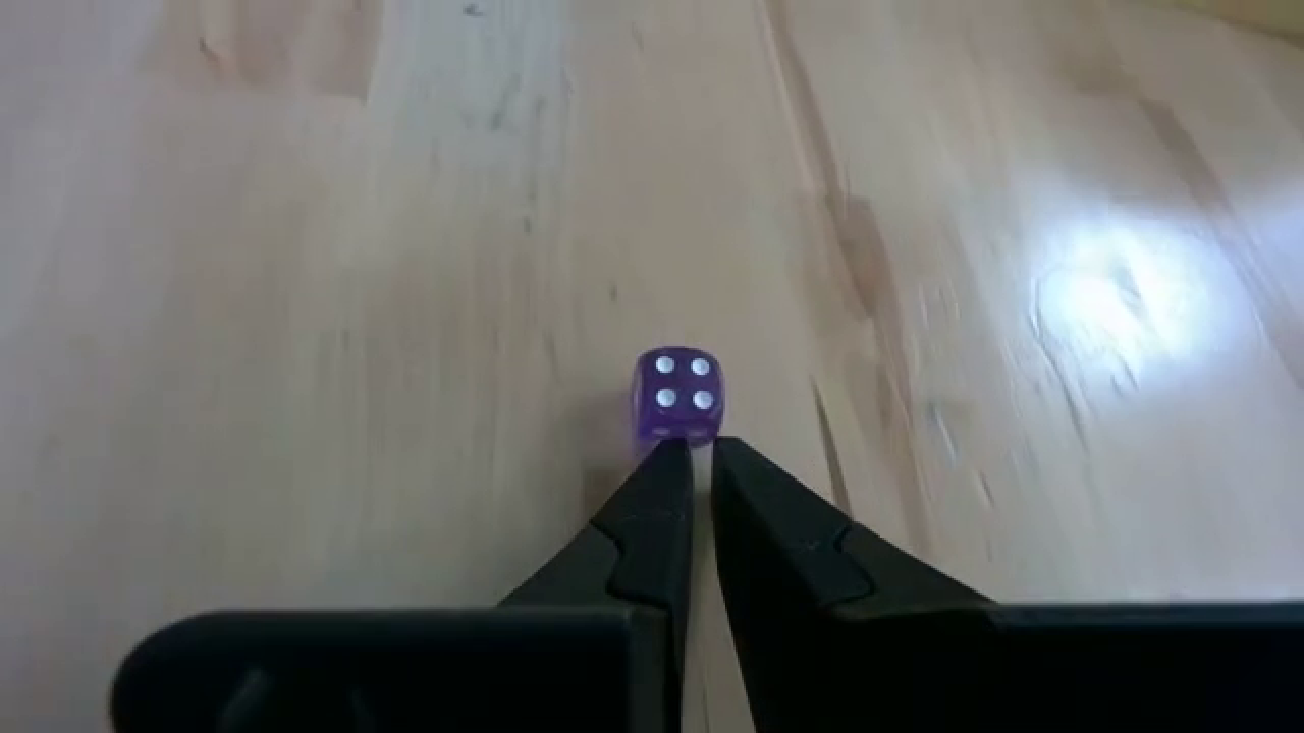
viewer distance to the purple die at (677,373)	11 cm
